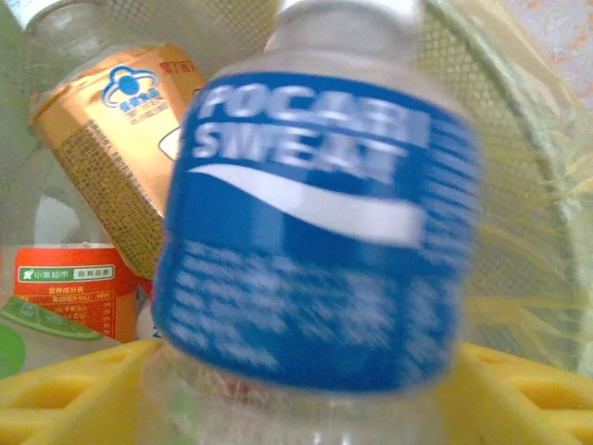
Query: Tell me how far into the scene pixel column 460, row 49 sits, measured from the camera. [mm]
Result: 130 millimeters.
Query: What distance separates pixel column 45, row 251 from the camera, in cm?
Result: 15.3 centimeters.
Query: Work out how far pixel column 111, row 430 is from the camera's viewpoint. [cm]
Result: 6.8 centimeters.
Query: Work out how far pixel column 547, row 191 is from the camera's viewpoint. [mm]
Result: 117 millimeters.
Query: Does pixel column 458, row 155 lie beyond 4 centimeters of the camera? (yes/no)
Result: Yes.
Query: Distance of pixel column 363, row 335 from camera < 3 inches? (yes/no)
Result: Yes.
